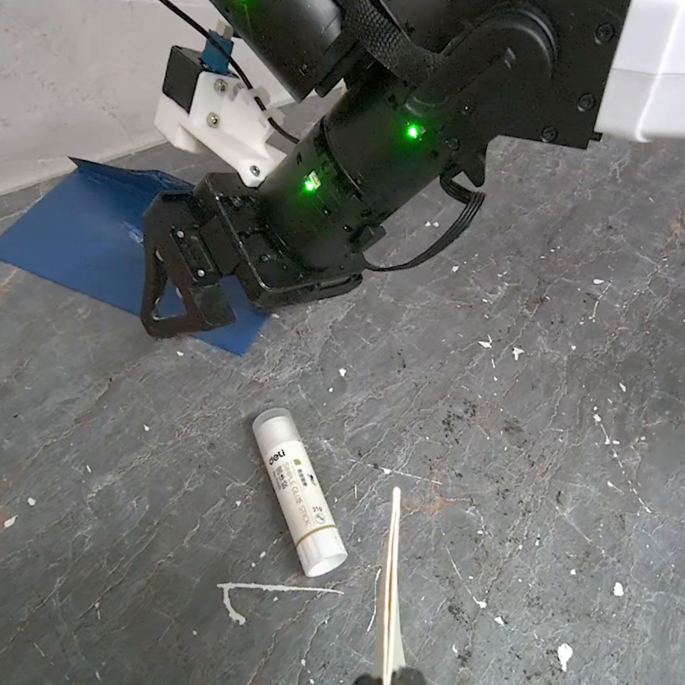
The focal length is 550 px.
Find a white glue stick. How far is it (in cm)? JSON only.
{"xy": [320, 549], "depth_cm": 30.1}
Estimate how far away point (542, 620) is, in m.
0.31
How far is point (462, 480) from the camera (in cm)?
35.7
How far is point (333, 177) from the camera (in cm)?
26.7
